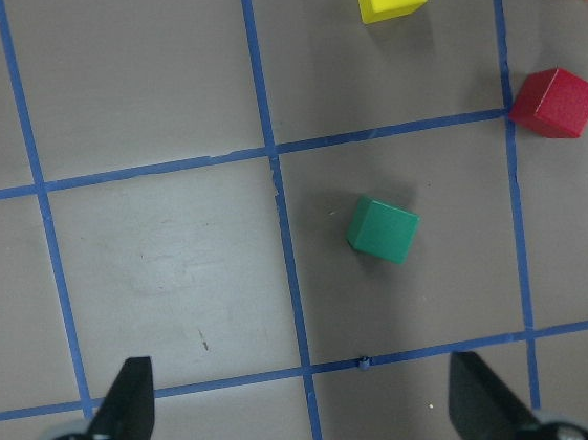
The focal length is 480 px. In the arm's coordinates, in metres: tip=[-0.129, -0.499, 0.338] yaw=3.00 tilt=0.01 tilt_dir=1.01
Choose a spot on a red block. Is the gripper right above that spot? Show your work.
Red block: at (553, 102)
Going straight down, the gripper lands at: (272, 208)
Gap right in the picture: about 0.256 m
Gap up in the picture: about 0.104 m
Picture right, in the arm's axes = (cos(yaw), sin(yaw)) = (cos(3.00), sin(3.00)) = (-0.990, 0.141)
Picture up, in the arm's axes = (-sin(yaw), cos(yaw)) = (-0.141, -0.990)
Move = gap right * picture right + gap up * picture up = 0.256 * (-0.990, 0.141) + 0.104 * (-0.141, -0.990) = (-0.268, -0.067) m
Target = tip + move = (-0.129, -0.499) + (-0.268, -0.067) = (-0.397, -0.566) m
Length of the move = sqrt((-0.268)^2 + (-0.067)^2) = 0.276 m
Lined up (within 0.02 m)? 0.276 >= 0.02, so no
